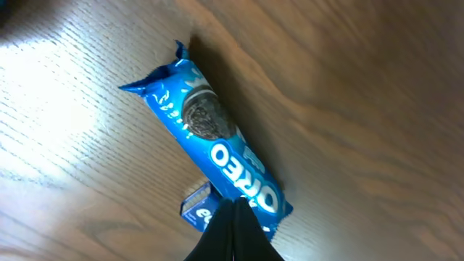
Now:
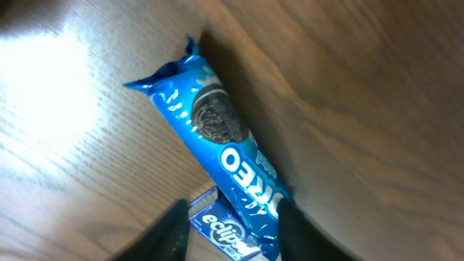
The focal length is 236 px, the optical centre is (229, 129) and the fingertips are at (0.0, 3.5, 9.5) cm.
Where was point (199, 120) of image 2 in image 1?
[190, 119]
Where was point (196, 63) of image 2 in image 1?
[185, 66]
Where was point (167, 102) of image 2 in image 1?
[159, 102]
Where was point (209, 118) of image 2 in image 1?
[199, 116]
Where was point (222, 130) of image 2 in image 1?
[211, 128]
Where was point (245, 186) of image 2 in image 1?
[234, 180]
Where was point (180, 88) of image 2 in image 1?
[171, 90]
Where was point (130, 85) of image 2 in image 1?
[125, 87]
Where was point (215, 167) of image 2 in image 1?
[206, 162]
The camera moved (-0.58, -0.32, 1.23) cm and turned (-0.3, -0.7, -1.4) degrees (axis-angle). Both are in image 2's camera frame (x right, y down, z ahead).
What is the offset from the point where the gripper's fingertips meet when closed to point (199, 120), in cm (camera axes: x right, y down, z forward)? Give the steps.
Match in image 1: (190, 119)
Lens distortion: small
Corrected for the turn = (190, 119) rotated by (0.3, 0.7, 1.4) degrees = (193, 117)
Parallax in x = 193 - 199 = -6 px, too small to triangulate
Depth by eye ≈ 14.0 cm
Right of the camera = (x - centre x) * depth / focal length = (199 - 229) * 14.0 / 236 = -1.8 cm
Down from the camera = (y - centre y) * depth / focal length = (120 - 129) * 14.0 / 236 = -0.5 cm
Offset = (right, down, depth) - fingertips = (-1.8, -0.5, 14.0) - (0.0, 3.5, 9.5) = (-1.8, -4.0, 4.5) cm
Is that point where the fingertips would close? no
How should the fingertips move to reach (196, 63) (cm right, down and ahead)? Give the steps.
Match in image 1: (185, 66)
Lens distortion: small
Corrected for the turn = (185, 66) rotated by (0.3, 0.7, 1.4) degrees = (189, 64)
Parallax in x = 189 - 196 = -7 px, too small to triangulate
Depth by eye ≈ 13.7 cm
Right of the camera = (x - centre x) * depth / focal length = (196 - 229) * 13.7 / 236 = -1.9 cm
Down from the camera = (y - centre y) * depth / focal length = (63 - 129) * 13.7 / 236 = -3.8 cm
Offset = (right, down, depth) - fingertips = (-1.9, -3.8, 13.7) - (0.0, 3.5, 9.5) = (-1.9, -7.3, 4.2) cm
Is that point where the fingertips would close? no
